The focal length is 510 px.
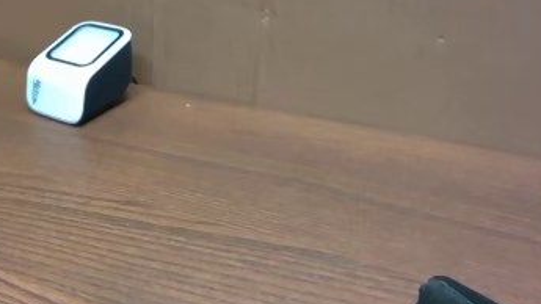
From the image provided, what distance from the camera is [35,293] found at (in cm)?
33.1

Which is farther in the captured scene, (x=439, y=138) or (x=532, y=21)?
(x=439, y=138)

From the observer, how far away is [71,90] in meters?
0.54

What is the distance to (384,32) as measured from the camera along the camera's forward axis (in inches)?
22.98

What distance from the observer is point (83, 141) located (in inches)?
20.59

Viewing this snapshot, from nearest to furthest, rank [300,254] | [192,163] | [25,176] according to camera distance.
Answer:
[300,254]
[25,176]
[192,163]

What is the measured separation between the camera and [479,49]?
0.57 meters

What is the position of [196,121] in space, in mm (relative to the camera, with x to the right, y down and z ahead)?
(-88, -36, 596)

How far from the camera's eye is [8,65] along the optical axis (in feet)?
2.30

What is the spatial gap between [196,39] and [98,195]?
0.28 metres

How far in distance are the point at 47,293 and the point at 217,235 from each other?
5.43 inches

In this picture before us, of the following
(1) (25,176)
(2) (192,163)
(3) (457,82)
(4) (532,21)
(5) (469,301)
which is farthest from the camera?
(3) (457,82)

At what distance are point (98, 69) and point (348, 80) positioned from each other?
290 mm

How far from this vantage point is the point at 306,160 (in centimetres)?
54.3

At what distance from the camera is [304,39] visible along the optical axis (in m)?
0.61

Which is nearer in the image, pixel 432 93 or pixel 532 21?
pixel 532 21

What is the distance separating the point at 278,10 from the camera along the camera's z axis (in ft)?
1.96

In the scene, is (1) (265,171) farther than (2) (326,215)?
Yes

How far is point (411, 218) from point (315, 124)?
0.612ft

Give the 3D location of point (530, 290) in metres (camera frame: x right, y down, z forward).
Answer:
(0.181, 0.097, 0.409)

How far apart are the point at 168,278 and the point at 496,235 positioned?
27.5 centimetres

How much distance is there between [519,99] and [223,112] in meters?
0.32

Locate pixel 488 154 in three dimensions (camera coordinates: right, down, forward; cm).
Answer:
(22.9, 0.1, 59.9)
